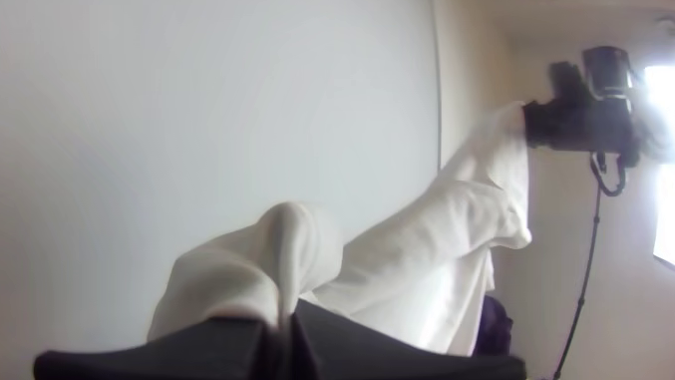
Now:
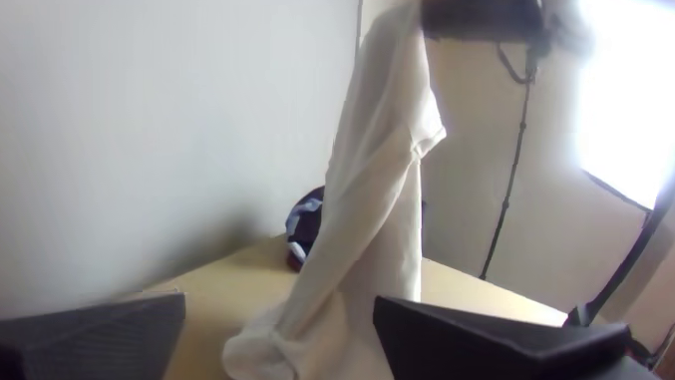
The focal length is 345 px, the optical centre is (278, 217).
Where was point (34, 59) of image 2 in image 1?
[133, 177]
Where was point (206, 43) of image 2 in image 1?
[306, 167]
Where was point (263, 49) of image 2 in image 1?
[359, 170]
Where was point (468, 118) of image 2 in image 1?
[545, 215]
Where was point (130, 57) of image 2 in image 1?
[232, 181]
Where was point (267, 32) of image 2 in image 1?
[363, 152]
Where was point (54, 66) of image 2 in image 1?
[154, 186]
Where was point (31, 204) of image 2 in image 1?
[125, 321]
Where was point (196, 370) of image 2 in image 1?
out of view
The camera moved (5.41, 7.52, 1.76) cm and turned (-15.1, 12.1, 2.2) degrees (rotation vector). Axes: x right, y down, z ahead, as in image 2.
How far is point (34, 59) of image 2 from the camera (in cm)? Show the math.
Match in image 1: (133, 177)
Lens distortion: too large to triangulate
Depth by eye ≈ 40.6 cm
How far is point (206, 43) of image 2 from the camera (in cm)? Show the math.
Match in image 1: (306, 167)
Lens distortion: too large to triangulate
Depth by eye ≈ 64.5 cm
